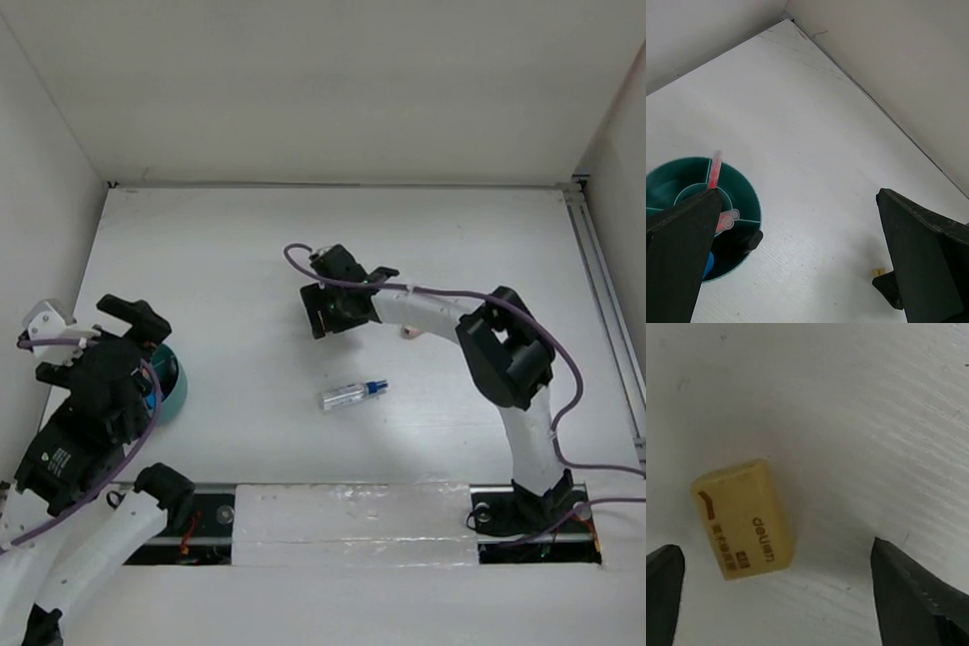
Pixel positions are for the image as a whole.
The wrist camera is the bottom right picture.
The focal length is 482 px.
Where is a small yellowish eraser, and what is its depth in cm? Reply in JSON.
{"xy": [744, 520], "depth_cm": 14.4}
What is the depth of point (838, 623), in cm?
16.6
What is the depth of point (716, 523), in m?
0.146
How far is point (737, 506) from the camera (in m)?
0.143
